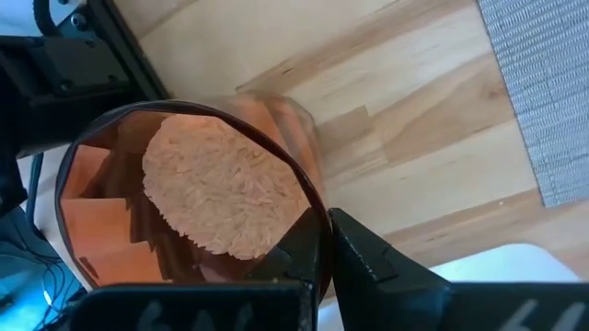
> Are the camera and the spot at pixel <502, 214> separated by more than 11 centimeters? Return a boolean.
True
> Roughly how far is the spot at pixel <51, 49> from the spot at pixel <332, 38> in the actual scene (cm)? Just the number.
13.5
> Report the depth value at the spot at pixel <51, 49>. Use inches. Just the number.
5.3
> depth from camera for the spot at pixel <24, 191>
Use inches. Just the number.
5.5
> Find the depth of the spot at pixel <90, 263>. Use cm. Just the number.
11.9
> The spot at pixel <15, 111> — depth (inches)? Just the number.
5.0
